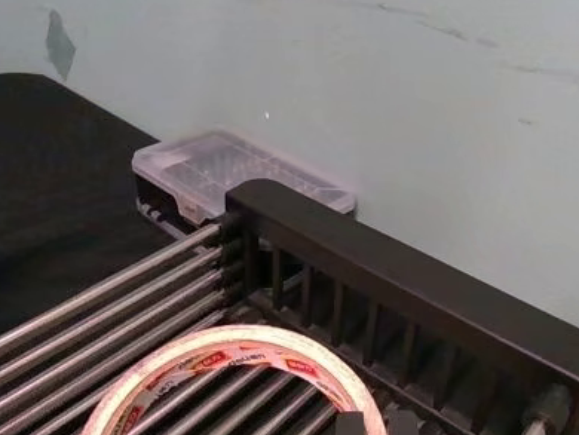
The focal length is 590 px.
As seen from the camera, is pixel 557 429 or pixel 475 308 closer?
pixel 557 429

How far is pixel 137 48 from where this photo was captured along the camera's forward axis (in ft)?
1.907

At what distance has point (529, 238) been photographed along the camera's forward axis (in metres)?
0.331

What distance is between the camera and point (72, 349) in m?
0.296

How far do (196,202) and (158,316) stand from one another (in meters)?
0.114

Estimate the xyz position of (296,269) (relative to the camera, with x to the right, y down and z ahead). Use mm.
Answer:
(5, 33, 369)

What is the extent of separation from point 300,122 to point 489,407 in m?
0.254

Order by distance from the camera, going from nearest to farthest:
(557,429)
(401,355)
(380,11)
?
(557,429)
(401,355)
(380,11)

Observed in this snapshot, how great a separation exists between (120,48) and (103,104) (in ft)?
0.308

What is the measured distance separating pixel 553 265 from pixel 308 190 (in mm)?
177

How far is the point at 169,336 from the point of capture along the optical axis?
1.111 ft

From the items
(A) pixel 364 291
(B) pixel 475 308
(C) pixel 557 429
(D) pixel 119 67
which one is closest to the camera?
(C) pixel 557 429

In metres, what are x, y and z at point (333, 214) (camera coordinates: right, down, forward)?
(0.025, -0.001, 0.326)

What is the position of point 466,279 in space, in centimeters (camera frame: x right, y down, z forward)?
(8.7, 3.1, 27.8)

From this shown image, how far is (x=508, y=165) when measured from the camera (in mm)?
324

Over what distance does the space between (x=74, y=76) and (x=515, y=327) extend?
2.006 feet

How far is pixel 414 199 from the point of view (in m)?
0.387

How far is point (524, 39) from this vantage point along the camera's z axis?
0.954 ft

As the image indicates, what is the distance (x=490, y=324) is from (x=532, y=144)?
0.112 m

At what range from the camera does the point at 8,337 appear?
0.263 meters

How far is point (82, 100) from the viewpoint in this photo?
698 mm

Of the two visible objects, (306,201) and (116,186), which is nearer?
(306,201)

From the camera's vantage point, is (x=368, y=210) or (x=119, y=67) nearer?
(x=368, y=210)
